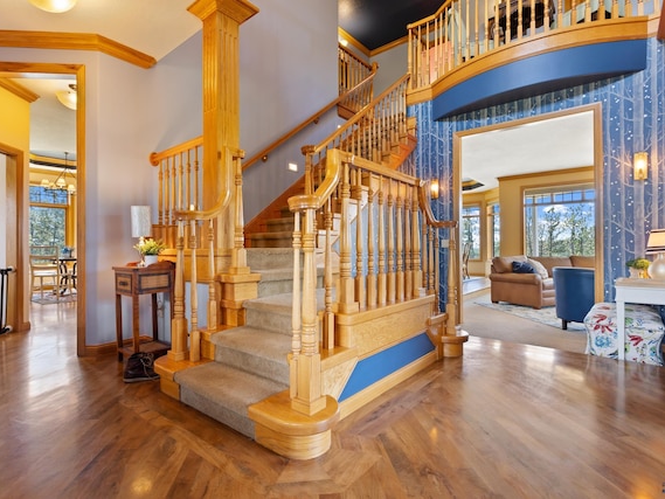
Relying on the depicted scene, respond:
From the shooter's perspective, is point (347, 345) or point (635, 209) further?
point (635, 209)

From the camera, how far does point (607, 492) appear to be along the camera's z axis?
4.82 ft

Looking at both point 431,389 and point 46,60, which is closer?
point 431,389

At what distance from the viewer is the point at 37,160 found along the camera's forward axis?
29.8 feet

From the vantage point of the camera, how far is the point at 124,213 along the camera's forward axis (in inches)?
150

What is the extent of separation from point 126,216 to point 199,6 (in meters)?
2.17

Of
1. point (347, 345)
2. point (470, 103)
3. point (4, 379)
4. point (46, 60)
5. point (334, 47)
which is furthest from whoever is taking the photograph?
point (334, 47)

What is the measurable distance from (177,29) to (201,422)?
360 centimetres

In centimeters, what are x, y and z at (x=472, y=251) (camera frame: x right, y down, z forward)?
(490, 8, 1270)

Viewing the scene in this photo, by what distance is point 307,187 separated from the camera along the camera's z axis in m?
3.92

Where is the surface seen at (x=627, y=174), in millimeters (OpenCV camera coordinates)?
(3012, -765, 3742)

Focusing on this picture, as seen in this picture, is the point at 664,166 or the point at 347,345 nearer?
the point at 347,345

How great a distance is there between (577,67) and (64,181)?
36.5 feet

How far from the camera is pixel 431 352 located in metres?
3.16

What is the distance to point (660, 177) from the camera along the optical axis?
356 cm

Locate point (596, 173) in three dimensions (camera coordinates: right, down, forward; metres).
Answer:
(2.85, -0.82, 3.94)

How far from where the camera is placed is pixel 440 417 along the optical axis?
2.13 m

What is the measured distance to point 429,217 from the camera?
3131 mm

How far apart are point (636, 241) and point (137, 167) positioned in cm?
529

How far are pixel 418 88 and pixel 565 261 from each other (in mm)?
4979

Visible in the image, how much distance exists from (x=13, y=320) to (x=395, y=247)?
189 inches

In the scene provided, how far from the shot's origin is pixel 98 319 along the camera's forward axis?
11.6 feet

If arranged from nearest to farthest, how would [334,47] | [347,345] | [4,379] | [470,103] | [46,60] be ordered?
[347,345] < [4,379] < [46,60] < [470,103] < [334,47]
